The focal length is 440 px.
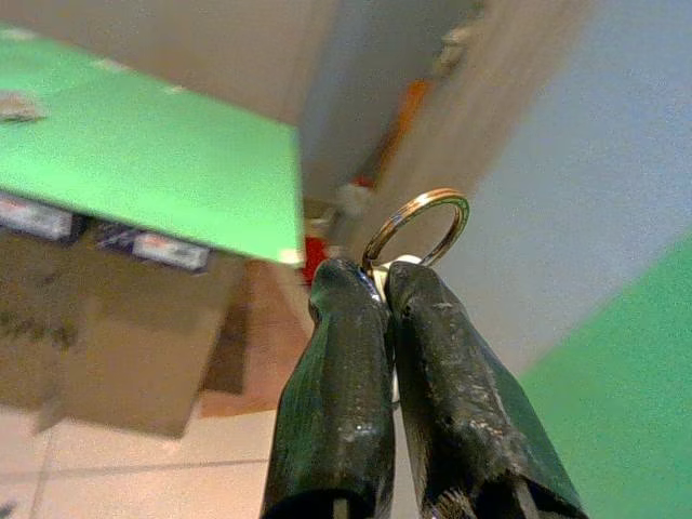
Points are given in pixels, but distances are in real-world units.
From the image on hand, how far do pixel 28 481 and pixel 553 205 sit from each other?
98.2cm

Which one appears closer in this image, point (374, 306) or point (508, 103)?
point (374, 306)

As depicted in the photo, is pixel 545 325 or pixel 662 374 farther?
pixel 545 325

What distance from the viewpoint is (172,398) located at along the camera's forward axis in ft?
2.683

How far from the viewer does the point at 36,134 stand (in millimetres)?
575

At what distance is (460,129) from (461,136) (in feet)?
0.068

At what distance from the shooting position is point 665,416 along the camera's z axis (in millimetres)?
387

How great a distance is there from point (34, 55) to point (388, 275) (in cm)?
98.2

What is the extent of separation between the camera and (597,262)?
1.599 ft

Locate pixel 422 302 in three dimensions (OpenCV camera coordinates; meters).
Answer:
(0.014, 0.008, 0.077)

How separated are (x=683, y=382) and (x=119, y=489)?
2.956 ft

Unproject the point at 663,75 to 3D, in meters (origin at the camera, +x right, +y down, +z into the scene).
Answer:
(0.343, -0.194, 0.465)

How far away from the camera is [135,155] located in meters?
0.629

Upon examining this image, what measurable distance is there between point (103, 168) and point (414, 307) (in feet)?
2.008

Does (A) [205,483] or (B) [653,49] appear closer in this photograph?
(B) [653,49]

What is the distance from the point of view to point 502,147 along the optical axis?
0.671 metres

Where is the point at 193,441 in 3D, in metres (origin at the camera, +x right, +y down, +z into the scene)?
(-0.316, 0.390, 0.912)

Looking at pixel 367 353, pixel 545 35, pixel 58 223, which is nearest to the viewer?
pixel 367 353

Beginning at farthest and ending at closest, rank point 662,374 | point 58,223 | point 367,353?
1. point 58,223
2. point 662,374
3. point 367,353

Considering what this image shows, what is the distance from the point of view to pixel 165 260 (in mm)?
554

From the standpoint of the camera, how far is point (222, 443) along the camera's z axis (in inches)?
36.58

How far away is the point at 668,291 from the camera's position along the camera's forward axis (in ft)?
1.334

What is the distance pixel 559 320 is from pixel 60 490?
885 mm
